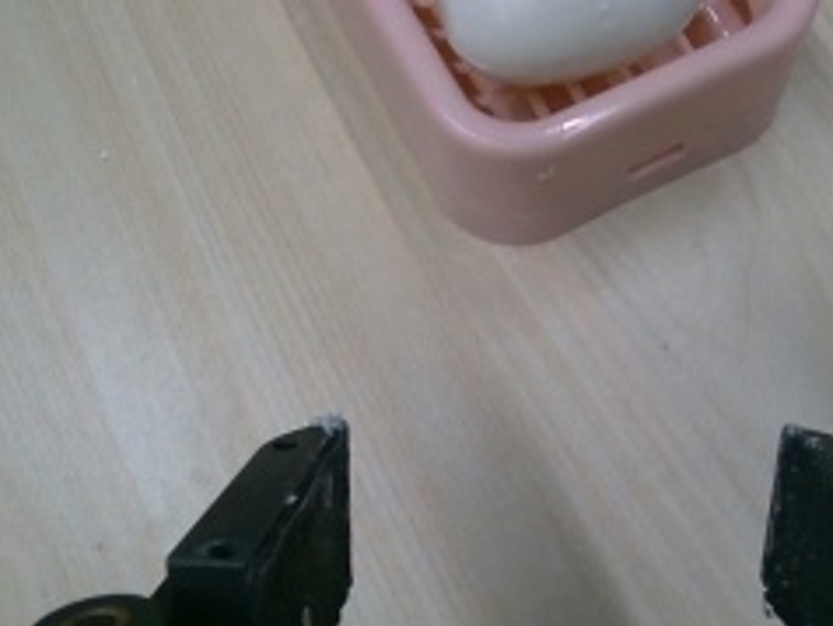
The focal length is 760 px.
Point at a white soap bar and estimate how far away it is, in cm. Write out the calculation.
Position in the image: (533, 43)
Edges: (453, 41), (659, 41)
Size in pixels = 659 - 453 = 206 px
True size ≈ 3.9 cm
Distance from the camera = focal length × true size / size in pixels = 760 × 3.9 / 206 = 14.4 cm
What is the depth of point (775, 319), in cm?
16.7
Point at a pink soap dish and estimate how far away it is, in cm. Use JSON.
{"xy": [533, 155], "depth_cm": 14.2}
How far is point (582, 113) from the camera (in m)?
0.142
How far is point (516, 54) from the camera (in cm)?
14.2
